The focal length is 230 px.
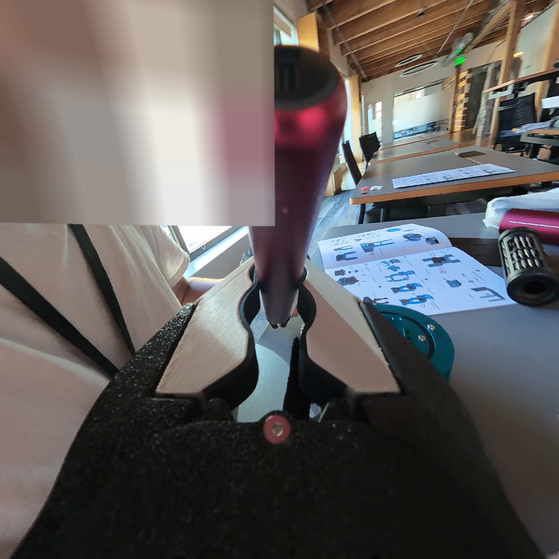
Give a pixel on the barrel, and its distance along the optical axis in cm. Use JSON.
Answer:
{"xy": [296, 187], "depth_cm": 5.1}

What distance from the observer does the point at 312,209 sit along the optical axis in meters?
0.061

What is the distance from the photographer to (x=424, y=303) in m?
0.392

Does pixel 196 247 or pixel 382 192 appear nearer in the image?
pixel 382 192

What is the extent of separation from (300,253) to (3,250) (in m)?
0.234

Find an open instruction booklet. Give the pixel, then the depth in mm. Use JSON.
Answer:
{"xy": [408, 269], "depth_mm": 488}

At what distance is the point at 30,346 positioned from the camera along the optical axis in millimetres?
178

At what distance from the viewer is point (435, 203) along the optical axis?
1035 mm

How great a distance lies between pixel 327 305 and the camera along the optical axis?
0.303ft

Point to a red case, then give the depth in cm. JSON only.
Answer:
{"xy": [532, 224], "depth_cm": 45.7}

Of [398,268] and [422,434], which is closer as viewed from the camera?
[422,434]

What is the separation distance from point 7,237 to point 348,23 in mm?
7386

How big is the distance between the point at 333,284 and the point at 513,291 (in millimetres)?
393

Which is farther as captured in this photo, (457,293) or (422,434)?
(457,293)

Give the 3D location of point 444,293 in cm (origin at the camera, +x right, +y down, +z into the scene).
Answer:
(28.3, 2.3, 40.3)

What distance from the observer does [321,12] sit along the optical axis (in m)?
4.431

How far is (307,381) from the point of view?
73mm

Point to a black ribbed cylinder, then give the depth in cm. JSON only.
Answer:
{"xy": [526, 272], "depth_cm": 32.6}

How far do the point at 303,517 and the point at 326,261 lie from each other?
0.573 meters

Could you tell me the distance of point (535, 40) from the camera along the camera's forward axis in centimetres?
462.2

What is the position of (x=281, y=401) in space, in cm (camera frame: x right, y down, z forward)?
(0.2, 15.2, 29.2)
